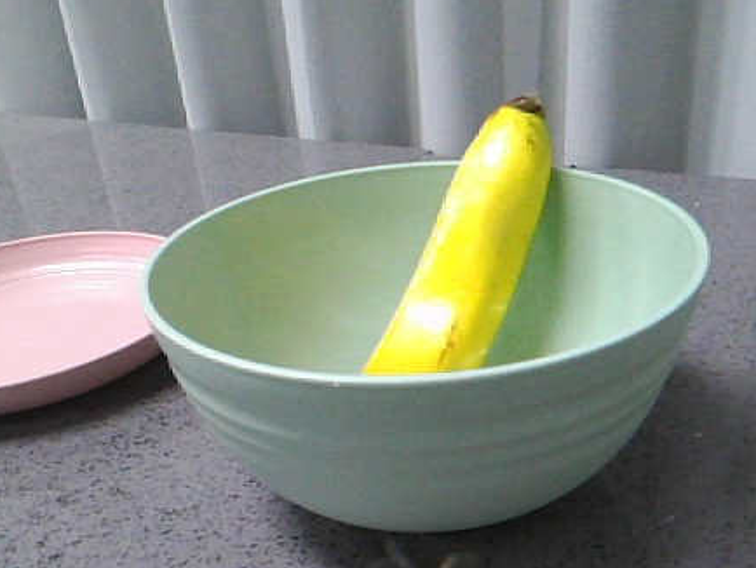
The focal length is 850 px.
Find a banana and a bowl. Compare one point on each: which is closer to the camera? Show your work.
Banana: pixel (441, 330), depth ≈ 33.3 cm
Bowl: pixel (272, 295), depth ≈ 37.3 cm
Comparison: 33.3 < 37.3
Answer: banana
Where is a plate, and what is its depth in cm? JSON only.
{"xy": [23, 324], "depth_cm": 48.6}
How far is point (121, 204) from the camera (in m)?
0.68
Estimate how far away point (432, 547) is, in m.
0.30
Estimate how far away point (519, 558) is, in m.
0.30
